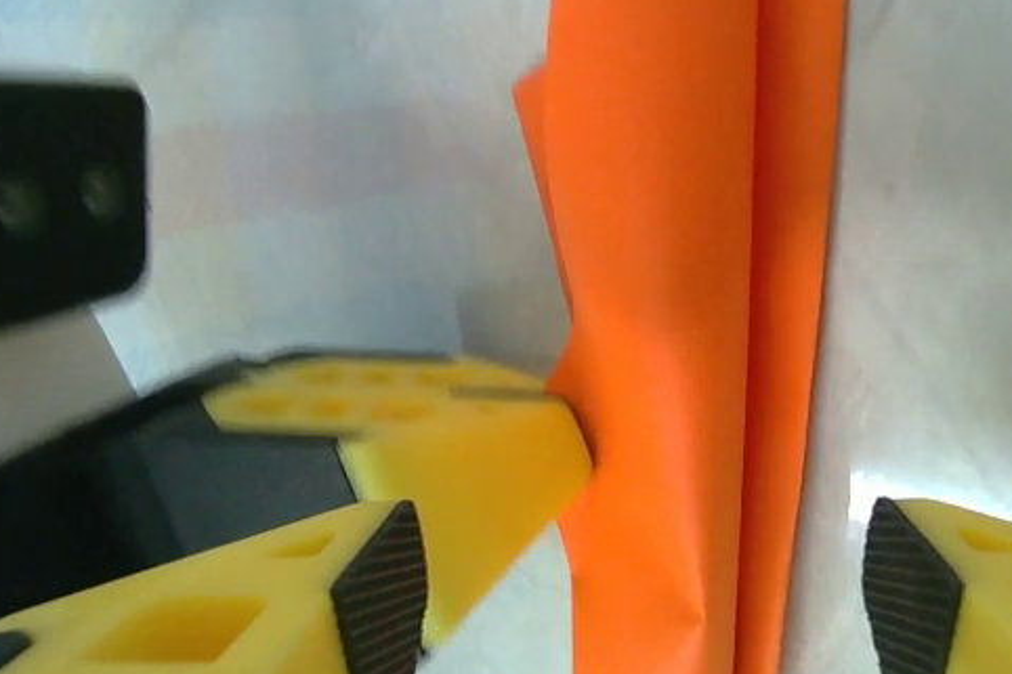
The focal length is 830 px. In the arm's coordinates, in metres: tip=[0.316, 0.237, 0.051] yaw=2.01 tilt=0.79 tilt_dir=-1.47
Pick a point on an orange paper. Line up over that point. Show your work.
Orange paper: pixel (685, 183)
Where the gripper would land: (834, 422)
Gap right in the image ≈ -0.014 m
Gap up in the image ≈ 0.036 m
Image right, in the arm's axes = (cos(yaw), sin(yaw)) = (cos(2.01), sin(2.01)) = (-0.425, 0.905)
Image up, in the arm's axes = (-sin(yaw), cos(yaw)) = (-0.905, -0.425)
Move = gap right * image right + gap up * image up = -0.014 * (-0.425, 0.905) + 0.036 * (-0.905, -0.425) = (-0.027, -0.028) m
New position = tip + move = (0.316, 0.237) + (-0.027, -0.028) = (0.289, 0.209) m
Length of the move = sqrt((-0.027)^2 + (-0.028)^2) = 0.039 m
Lined up already (within 0.02 m)? 0.039 >= 0.02, so no
